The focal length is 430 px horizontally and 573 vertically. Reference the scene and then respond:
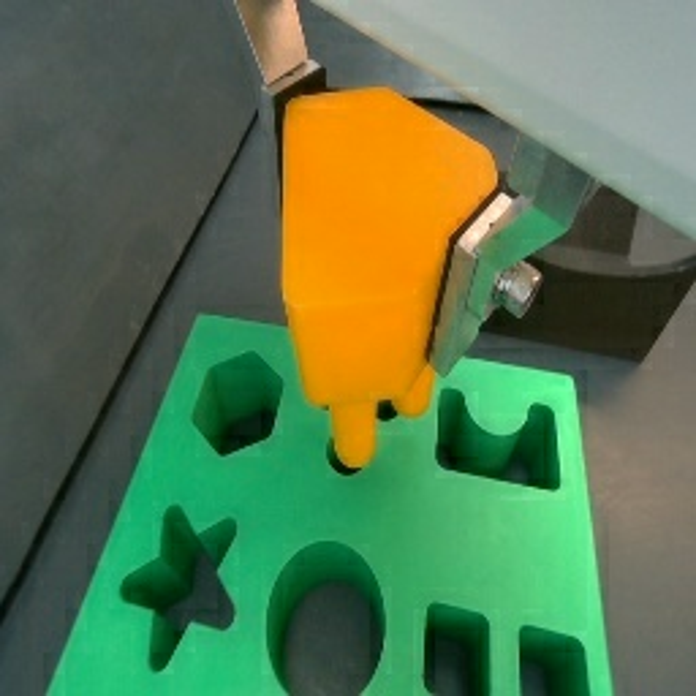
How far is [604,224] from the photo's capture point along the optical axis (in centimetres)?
33.9

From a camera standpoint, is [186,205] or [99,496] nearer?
[99,496]

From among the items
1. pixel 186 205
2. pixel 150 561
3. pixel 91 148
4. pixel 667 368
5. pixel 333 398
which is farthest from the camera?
pixel 186 205

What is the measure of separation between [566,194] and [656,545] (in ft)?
0.748

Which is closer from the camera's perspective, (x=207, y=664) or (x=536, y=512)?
(x=207, y=664)

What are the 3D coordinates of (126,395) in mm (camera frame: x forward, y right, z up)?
(308, -155, -24)

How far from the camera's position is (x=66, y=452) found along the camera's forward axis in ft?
0.903

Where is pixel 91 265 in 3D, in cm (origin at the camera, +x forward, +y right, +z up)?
(31.1, -18.3, 4.7)

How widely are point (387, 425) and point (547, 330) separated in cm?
14.9

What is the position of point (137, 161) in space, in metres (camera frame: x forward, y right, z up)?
(0.354, -0.170, 0.119)

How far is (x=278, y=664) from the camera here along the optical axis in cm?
19.9

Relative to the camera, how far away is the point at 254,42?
13.0 centimetres

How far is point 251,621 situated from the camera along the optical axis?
0.187m

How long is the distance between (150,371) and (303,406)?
0.474 ft

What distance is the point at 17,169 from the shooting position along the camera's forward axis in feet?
0.936

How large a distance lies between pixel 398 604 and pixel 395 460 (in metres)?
0.053

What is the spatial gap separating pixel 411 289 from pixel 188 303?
0.281 metres

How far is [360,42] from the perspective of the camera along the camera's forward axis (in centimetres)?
55.0

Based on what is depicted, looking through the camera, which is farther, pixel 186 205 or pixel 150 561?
pixel 186 205

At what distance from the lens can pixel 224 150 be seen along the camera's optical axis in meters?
0.431

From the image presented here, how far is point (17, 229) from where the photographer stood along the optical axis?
0.278 metres

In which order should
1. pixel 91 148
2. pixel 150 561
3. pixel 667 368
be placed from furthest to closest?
1. pixel 91 148
2. pixel 667 368
3. pixel 150 561

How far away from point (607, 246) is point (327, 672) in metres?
0.316
